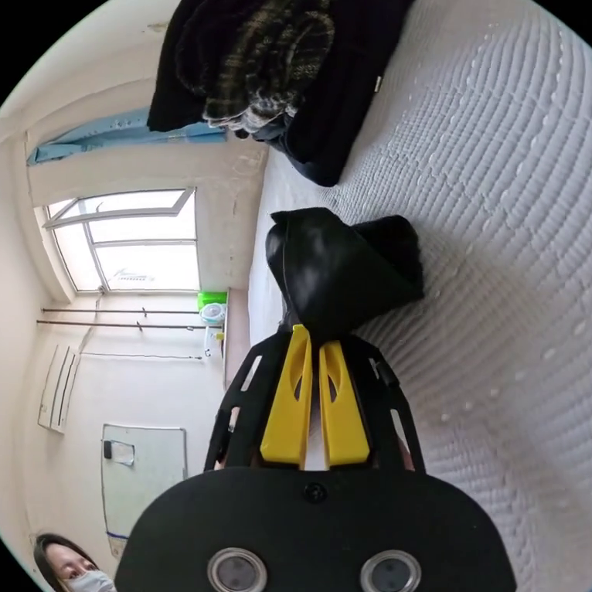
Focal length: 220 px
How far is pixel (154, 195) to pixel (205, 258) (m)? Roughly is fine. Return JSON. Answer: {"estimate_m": 1.0}
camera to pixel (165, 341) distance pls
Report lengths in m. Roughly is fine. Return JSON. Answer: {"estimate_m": 2.6}
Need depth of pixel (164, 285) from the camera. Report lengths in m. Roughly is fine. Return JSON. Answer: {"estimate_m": 3.1}
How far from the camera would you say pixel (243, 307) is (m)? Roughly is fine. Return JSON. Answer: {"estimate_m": 2.8}
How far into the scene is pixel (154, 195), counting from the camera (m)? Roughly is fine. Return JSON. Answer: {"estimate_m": 2.0}
